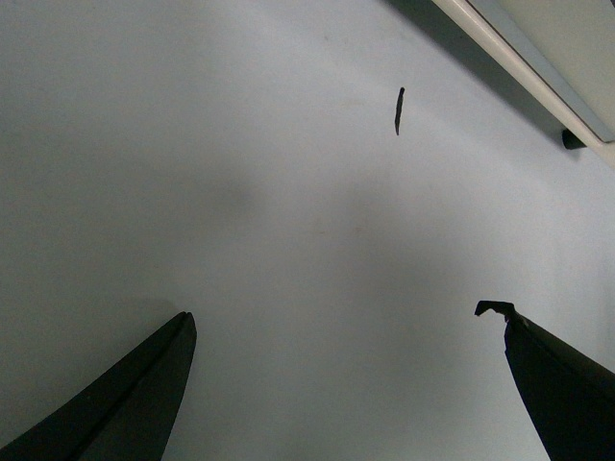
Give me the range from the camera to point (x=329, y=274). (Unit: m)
Looks like 0.132 metres.
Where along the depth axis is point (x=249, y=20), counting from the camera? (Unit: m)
It's about 0.118 metres away.
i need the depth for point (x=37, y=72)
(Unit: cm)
Roughly 8.5 centimetres.
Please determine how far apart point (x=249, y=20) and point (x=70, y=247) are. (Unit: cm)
Best guess: 8.4 centimetres.
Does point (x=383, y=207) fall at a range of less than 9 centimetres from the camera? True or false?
False.
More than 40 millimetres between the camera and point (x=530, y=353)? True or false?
True.
